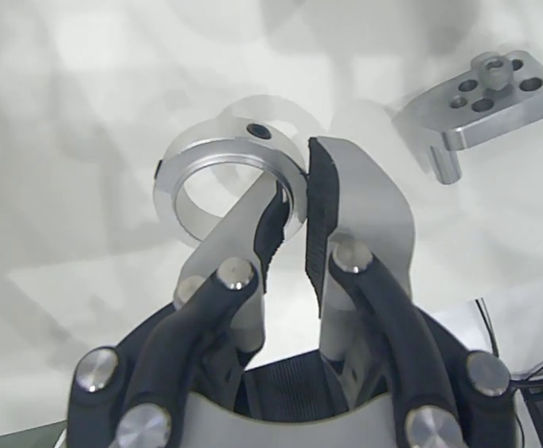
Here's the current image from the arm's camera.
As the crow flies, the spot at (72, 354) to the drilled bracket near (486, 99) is 27.1 centimeters.
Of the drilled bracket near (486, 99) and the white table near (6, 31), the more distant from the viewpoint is the white table.
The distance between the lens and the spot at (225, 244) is 10.1 centimeters.
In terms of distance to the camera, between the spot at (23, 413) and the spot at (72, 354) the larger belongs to the spot at (23, 413).
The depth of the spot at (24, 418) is 32.0 centimeters.
